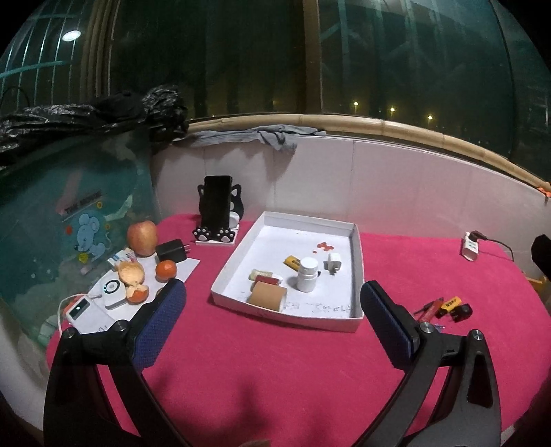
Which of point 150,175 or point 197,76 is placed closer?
point 150,175

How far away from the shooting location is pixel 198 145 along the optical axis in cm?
52.2

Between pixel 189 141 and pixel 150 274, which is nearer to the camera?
pixel 150 274

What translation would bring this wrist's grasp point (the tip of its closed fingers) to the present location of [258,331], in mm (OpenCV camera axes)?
(-22, 134, 173)

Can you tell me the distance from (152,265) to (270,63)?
2.265 feet

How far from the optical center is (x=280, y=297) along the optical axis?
0.31m

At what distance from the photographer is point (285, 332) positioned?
30.3 cm

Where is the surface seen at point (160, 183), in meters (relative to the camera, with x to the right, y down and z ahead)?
(-0.361, -0.135, 0.607)

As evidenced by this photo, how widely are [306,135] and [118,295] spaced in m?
0.55

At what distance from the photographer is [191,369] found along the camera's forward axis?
9.29 inches

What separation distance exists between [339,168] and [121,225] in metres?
0.57

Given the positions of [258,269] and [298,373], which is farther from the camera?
[258,269]

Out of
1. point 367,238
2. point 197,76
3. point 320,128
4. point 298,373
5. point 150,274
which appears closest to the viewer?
point 298,373

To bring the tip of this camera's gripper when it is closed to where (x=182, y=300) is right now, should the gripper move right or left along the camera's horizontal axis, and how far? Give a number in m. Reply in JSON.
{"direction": "left", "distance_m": 0.048}

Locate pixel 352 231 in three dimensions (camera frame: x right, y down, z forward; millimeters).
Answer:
(208, 16, 528)

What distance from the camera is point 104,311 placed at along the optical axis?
0.957 feet

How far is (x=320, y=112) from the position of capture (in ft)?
1.76

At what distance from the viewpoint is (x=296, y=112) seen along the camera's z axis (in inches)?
23.60

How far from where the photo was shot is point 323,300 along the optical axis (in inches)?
14.06

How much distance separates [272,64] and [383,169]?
0.48m

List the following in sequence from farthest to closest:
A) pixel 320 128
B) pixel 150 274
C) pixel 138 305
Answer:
pixel 320 128
pixel 150 274
pixel 138 305

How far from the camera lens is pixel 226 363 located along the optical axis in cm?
25.2

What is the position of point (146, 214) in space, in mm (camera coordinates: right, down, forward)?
(-369, -31, 543)

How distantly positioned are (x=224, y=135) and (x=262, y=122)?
0.344ft

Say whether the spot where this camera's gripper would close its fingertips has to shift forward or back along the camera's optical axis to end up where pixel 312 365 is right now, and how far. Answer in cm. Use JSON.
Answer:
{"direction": "forward", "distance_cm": 11.9}

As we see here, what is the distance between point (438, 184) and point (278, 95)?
1.847 feet

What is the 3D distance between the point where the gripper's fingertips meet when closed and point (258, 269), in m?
0.31
